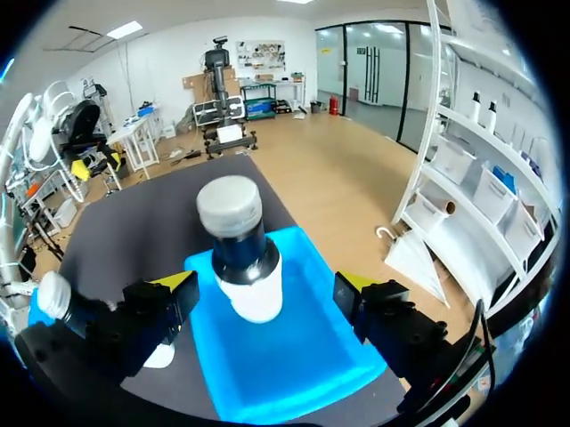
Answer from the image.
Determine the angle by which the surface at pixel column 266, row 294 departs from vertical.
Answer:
1°.
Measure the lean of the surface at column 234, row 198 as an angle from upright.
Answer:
80°.
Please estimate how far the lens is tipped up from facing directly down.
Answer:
46°.
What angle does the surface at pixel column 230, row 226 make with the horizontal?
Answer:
84°.
